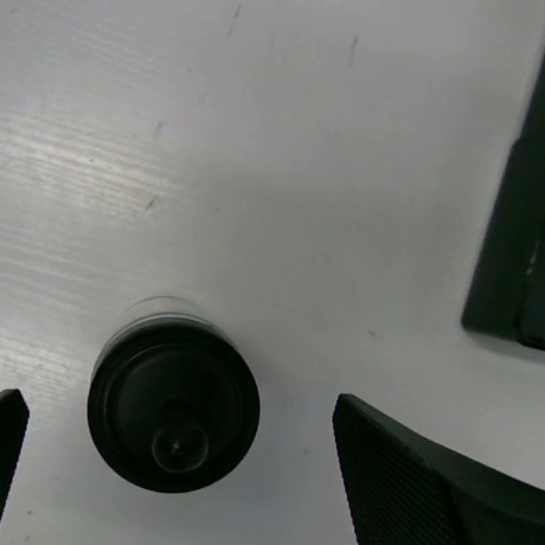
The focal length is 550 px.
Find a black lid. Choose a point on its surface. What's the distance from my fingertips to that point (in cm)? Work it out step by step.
Where the fingertips would meet: at (176, 402), depth: about 14.9 cm
Black lid: at (174, 395), depth: about 18.6 cm
Ahead = object depth - fingertip depth = 18.6 - 14.9 = 3.7 cm
Right of the fingertips: about -0.2 cm
Down from the fingertips: about 0.2 cm
Straight-line distance = sqrt(ahead^2 + right^2 + down^2) = sqrt(3.7^2 + (-0.2)^2 + 0.2^2) = 3.7 cm
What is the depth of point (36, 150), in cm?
27.5
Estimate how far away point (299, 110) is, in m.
0.283
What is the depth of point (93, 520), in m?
0.308
